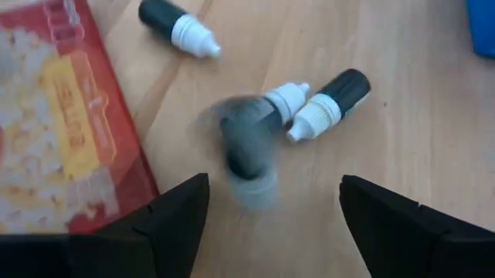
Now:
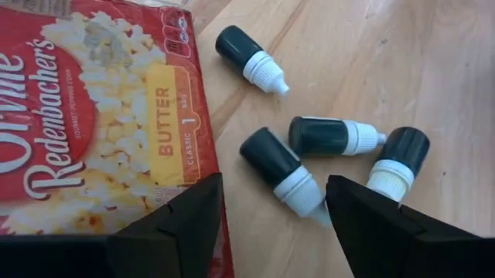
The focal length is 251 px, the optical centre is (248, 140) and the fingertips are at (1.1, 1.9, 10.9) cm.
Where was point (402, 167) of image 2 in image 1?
[329, 101]
